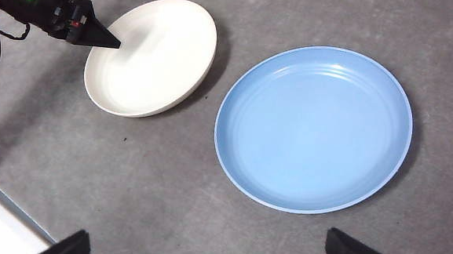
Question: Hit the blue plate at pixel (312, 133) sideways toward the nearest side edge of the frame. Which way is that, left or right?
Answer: Right.

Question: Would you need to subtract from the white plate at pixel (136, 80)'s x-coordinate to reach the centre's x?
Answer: No.

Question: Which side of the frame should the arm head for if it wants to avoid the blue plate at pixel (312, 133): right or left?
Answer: Left.

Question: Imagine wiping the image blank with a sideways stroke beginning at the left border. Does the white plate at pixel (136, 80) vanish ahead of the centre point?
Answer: Yes.

